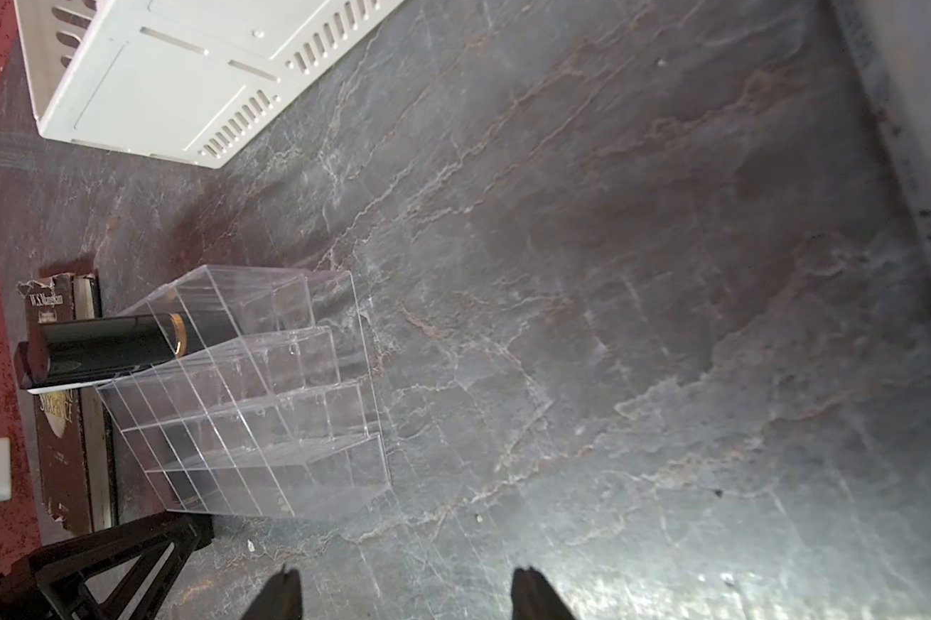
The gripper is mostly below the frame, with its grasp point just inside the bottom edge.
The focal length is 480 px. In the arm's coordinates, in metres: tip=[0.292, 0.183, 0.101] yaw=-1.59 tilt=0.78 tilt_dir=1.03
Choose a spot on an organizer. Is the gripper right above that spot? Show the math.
Organizer: at (187, 15)
Spot straight below the gripper: (573, 465)
Error right in the picture: about -0.120 m
Error up in the picture: about 0.145 m
Picture right, in the arm's axes = (cos(yaw), sin(yaw)) = (cos(-1.59), sin(-1.59)) = (-0.019, -1.000)
Picture up, in the arm's axes = (-sin(yaw), cos(yaw)) = (1.000, -0.019)
Move = error right * picture right + error up * picture up = -0.120 * (-0.019, -1.000) + 0.145 * (1.000, -0.019) = (0.147, 0.117) m
New position = tip + move = (0.292, 0.183) + (0.147, 0.117) = (0.439, 0.300) m
Length of the move = sqrt(0.147^2 + 0.117^2) = 0.188 m
Lined up (within 0.02 m)? 0.188 >= 0.02, so no
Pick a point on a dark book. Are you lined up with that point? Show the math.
Dark book: at (72, 442)
Spot straight below the gripper: (573, 465)
Error right in the picture: about -0.421 m
Error up in the picture: about -0.079 m, after correcting for the viewing angle (in raw pixels, the point is above the landing spot)
Picture right, in the arm's axes = (cos(yaw), sin(yaw)) = (cos(-1.59), sin(-1.59)) = (-0.019, -1.000)
Picture up, in the arm's axes = (-sin(yaw), cos(yaw)) = (1.000, -0.019)
Move = error right * picture right + error up * picture up = -0.421 * (-0.019, -1.000) + (-0.079) * (1.000, -0.019) = (-0.071, 0.423) m
New position = tip + move = (0.292, 0.183) + (-0.071, 0.423) = (0.221, 0.606) m
Length of the move = sqrt((-0.071)^2 + 0.423^2) = 0.429 m
Lined up (within 0.02 m)? 0.429 >= 0.02, so no
